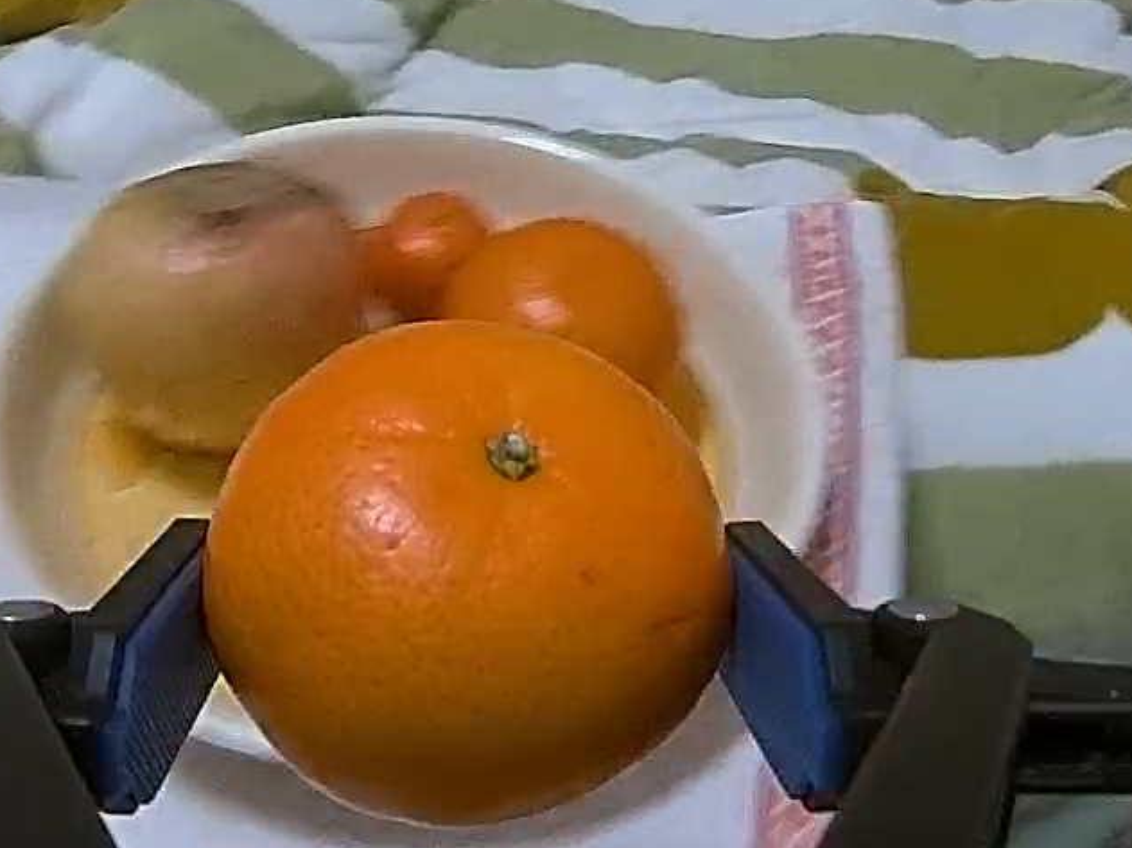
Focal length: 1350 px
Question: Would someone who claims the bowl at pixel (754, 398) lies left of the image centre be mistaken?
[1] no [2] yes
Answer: [2]

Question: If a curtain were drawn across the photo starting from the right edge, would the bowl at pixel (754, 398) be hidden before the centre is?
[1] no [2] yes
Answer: [2]

